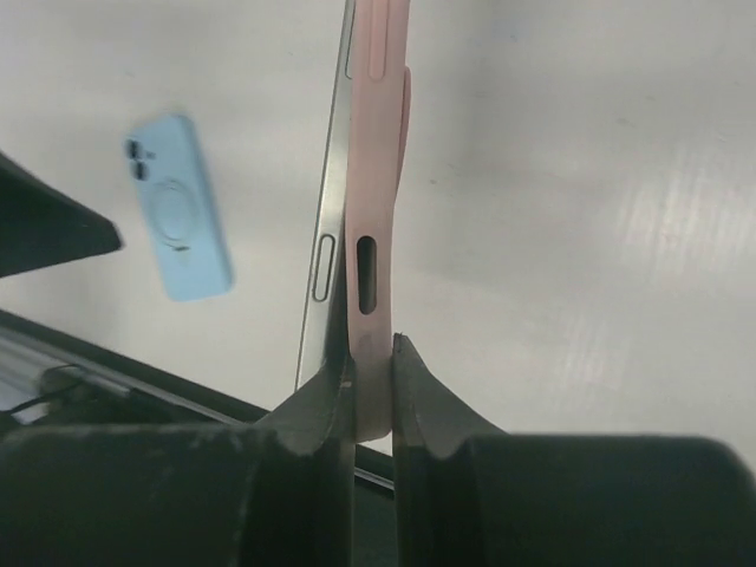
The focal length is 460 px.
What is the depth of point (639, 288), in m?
0.263
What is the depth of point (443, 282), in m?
0.312
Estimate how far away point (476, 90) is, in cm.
27.6
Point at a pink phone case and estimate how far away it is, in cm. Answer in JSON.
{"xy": [379, 71], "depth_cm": 10.2}
